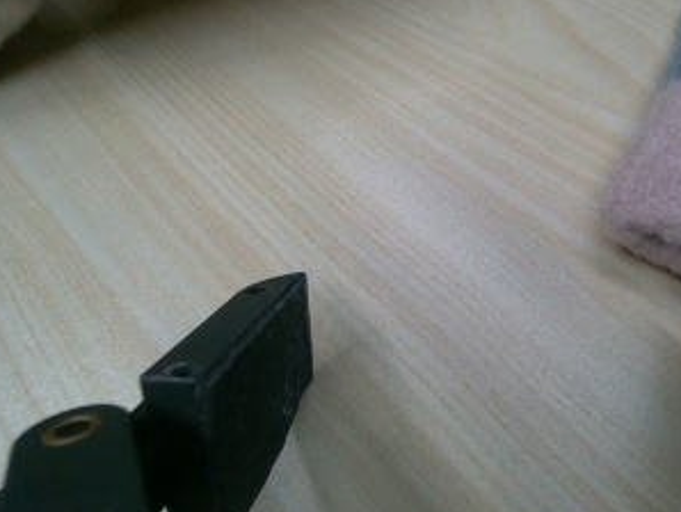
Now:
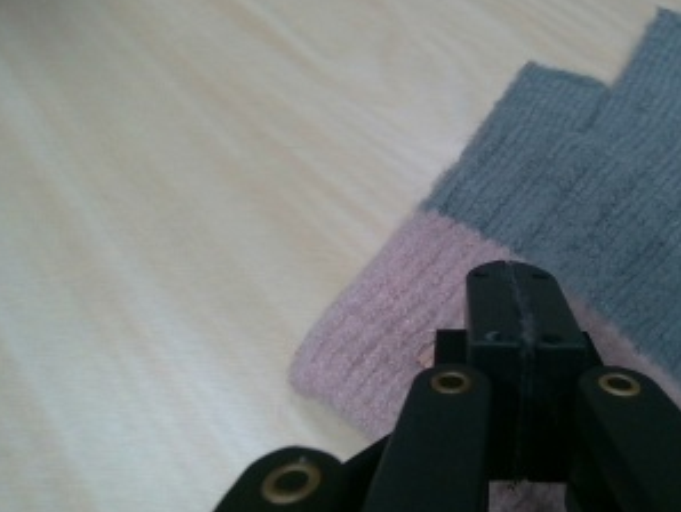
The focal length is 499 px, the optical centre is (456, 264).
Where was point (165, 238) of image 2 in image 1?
[189, 87]
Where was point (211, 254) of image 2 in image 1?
[237, 99]
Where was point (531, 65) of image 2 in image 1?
out of view
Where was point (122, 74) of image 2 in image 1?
out of view
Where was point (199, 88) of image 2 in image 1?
out of view
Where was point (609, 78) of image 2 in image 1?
out of view
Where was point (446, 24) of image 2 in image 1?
out of view
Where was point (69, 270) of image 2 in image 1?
[87, 113]
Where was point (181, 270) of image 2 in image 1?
[207, 112]
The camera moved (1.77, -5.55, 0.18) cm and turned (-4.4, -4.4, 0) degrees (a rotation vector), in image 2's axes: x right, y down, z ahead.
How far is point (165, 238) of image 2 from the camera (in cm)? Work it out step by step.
In image 1: (189, 87)
Lens distortion: small
With the camera's turn undone = (189, 87) rotated by (4.4, 4.4, 0) degrees = (229, 50)
Disparity in y = 50 - 238 = -188 px
Pixels from centre = 50 - 264 = -214 px
Depth = (focal length × move down - pixels from centre × move ahead) / disparity = (499 × (-5.55) - (-214) × 0.18) / (-188) = (-2769.45 - (-38.52)) / (-188) = -2730.93 / (-188) = 14.5 cm
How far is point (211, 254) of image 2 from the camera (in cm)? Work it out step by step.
In image 1: (237, 99)
Lens distortion: small
With the camera's turn undone = (237, 99) rotated by (4.4, 4.4, 0) degrees = (276, 61)
Disparity in y = 61 - 254 = -193 px
Pixels from centre = 61 - 264 = -203 px
Depth = (focal length × move down - pixels from centre × move ahead) / disparity = (499 × (-5.55) - (-203) × 0.18) / (-193) = (-2769.45 - (-36.54)) / (-193) = -2732.91 / (-193) = 14.2 cm
